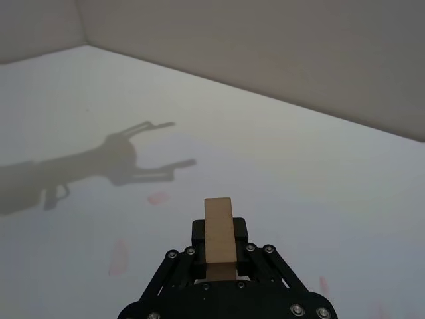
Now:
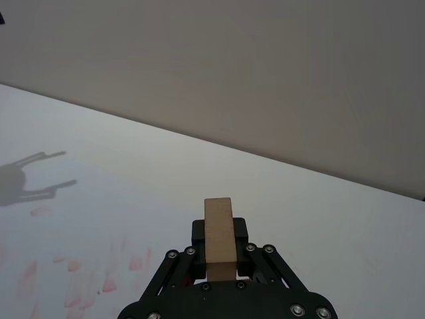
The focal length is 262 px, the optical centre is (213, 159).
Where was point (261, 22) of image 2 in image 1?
out of view
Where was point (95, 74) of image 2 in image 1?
[200, 32]
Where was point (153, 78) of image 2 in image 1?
[277, 34]
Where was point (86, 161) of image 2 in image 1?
[202, 136]
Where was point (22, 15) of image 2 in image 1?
out of view
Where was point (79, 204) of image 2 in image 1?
[204, 193]
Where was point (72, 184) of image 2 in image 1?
[191, 165]
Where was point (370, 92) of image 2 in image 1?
out of view
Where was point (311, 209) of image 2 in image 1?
out of view
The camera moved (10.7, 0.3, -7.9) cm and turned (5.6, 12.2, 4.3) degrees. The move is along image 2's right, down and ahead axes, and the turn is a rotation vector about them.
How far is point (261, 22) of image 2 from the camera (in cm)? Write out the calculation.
In image 1: out of view, so can't triangulate
Depth by eye ≈ 33.8 cm
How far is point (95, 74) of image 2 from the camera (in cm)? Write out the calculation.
In image 1: (200, 32)
Lens distortion: small
Corrected for the turn = (200, 32) rotated by (-5.6, -12.2, -4.3) degrees = (136, 62)
Disparity in x = 136 - 95 = 41 px
Pixels from centre = 136 - 213 = -77 px
Depth = (focal length * move right - pixels from centre * move ahead) / disparity = (262 * 10.7 - (-77) * (-7.9)) / 41 = (2803.4 - 608.3) / 41 = 2195.1 / 41 = 53.5 cm
